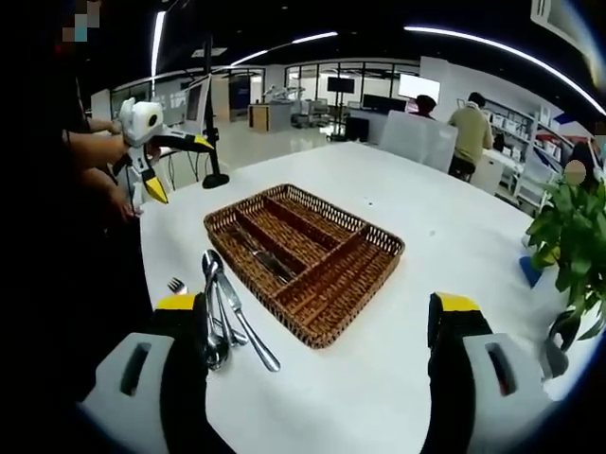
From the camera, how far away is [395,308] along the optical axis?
285mm

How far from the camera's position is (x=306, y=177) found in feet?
2.305

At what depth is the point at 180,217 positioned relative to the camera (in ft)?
1.566

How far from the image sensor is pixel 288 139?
165.05 inches

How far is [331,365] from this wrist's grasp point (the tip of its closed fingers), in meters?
0.174

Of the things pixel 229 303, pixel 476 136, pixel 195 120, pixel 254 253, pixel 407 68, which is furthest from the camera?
pixel 407 68

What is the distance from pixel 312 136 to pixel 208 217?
4479 mm

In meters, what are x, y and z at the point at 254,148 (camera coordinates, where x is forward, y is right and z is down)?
(3.697, -1.152, -1.253)

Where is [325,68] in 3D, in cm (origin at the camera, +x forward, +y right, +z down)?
(482.3, 36.5, -422.6)

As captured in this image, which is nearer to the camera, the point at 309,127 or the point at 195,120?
the point at 195,120

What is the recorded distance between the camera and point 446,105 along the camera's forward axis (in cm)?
312.2

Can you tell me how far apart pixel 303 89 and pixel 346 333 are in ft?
19.867

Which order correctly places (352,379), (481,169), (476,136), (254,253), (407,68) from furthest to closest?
1. (407,68)
2. (481,169)
3. (476,136)
4. (254,253)
5. (352,379)

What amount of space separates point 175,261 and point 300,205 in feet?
1.128

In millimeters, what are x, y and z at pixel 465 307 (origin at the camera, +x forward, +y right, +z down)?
(70, 77, 49)

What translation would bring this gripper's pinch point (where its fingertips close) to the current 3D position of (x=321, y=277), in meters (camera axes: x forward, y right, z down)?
(0.210, 0.004, 0.060)

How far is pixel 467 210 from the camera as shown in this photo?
558mm

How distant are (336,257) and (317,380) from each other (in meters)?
0.216

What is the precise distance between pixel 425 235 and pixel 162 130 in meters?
0.636

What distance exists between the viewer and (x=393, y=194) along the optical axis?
62.3cm

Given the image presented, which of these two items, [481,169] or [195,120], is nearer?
[195,120]

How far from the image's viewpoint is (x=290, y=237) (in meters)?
0.425

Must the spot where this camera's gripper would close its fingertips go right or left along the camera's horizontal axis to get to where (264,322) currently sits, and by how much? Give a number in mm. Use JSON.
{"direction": "left", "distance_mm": 85}

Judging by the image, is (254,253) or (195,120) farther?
(195,120)

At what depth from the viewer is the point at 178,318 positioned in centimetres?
6.8

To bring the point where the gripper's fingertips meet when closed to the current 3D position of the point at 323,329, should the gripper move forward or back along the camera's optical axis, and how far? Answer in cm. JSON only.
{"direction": "forward", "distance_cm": 12.8}

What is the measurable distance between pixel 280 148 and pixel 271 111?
1.603 m
